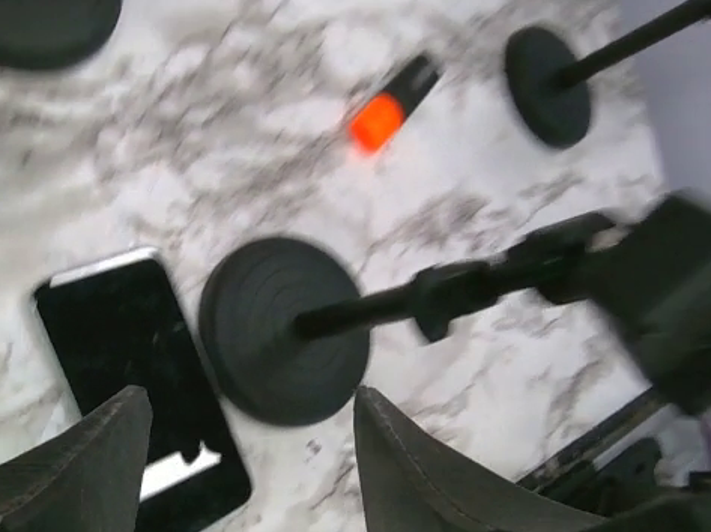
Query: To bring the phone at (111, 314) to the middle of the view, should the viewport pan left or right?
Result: left
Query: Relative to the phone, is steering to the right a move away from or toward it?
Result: away from
